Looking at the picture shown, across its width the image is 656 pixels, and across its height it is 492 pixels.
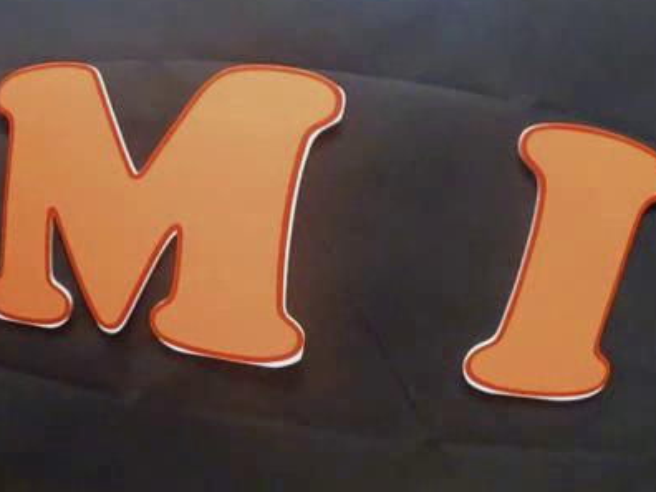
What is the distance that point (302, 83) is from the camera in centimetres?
43.7

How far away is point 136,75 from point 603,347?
0.528 meters

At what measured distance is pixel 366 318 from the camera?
471 mm

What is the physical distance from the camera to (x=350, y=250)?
0.458 m

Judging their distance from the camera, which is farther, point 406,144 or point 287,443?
point 287,443

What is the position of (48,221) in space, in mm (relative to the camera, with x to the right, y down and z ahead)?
(-266, -39, 463)

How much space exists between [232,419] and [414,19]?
1.536 feet

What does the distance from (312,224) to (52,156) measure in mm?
260

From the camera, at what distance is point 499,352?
0.468 metres

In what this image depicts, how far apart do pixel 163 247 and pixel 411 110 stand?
0.252m

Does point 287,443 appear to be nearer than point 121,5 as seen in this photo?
No

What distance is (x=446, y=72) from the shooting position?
1.425 feet

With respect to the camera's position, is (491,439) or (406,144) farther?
(491,439)

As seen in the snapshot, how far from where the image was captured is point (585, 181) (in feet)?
1.437

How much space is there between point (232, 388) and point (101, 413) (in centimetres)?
16.4

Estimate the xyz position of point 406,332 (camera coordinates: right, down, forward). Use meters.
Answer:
(0.071, 0.088, 0.471)

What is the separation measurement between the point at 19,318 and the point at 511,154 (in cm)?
51.3

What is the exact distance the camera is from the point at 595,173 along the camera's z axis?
43.6cm

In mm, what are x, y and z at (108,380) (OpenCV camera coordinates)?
(-231, 148, 504)

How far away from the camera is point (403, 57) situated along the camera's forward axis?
435 millimetres

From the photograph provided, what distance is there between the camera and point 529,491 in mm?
507
